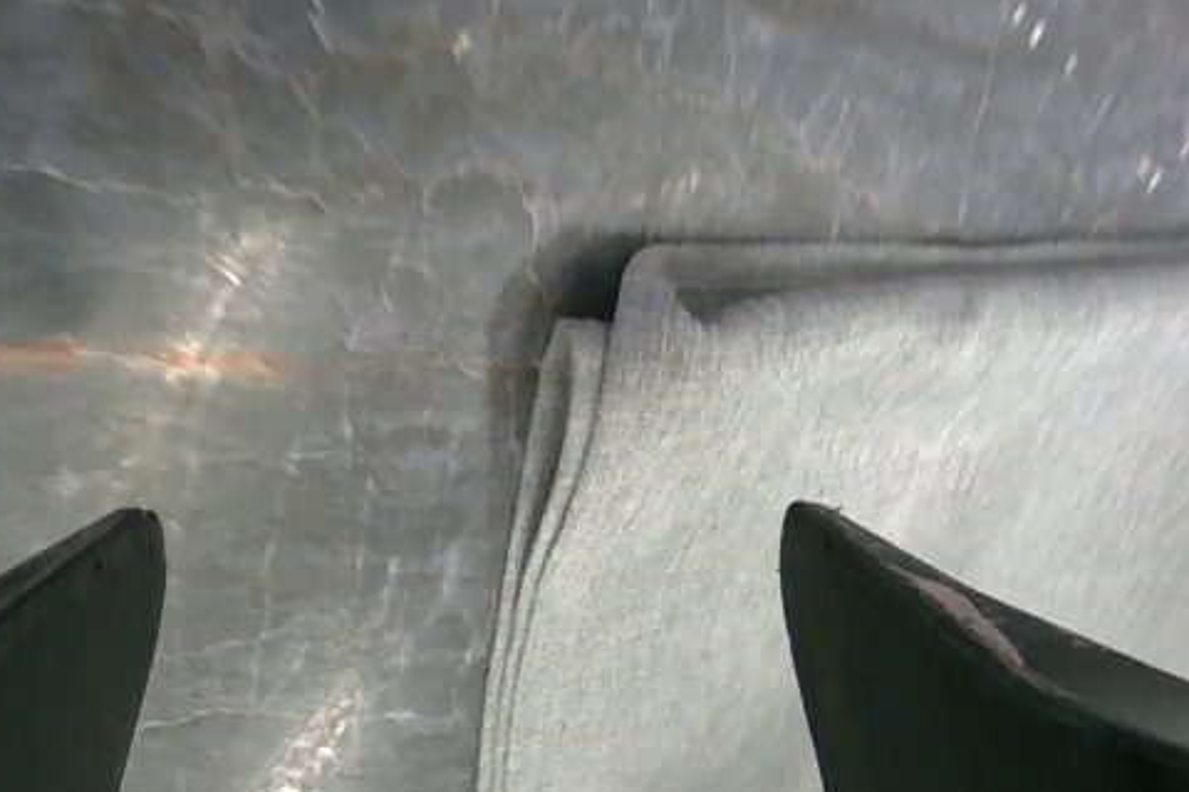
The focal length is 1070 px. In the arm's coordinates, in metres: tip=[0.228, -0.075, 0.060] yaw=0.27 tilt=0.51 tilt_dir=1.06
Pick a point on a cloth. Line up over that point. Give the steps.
Cloth: pixel (1063, 409)
Where the gripper would land: (356, 354)
Error right in the picture ≈ 0.185 m
Error up in the picture ≈ -0.051 m
Picture right, in the arm's axes = (cos(yaw), sin(yaw)) = (cos(0.27), sin(0.27)) = (0.964, 0.267)
Picture up, in the arm's axes = (-sin(yaw), cos(yaw)) = (-0.267, 0.964)
Move = error right · picture right + error up · picture up = 0.185 · (0.964, 0.267) + (-0.051) · (-0.267, 0.964) = (0.192, 0.000) m
Goal = tip + move = (0.228, -0.075) + (0.192, 0.000) = (0.420, -0.075) m
Length of the move = √(0.192² + 0.000²) = 0.192 m
Lined up before moving (within 0.02 m)? 0.192 ≥ 0.02, so no
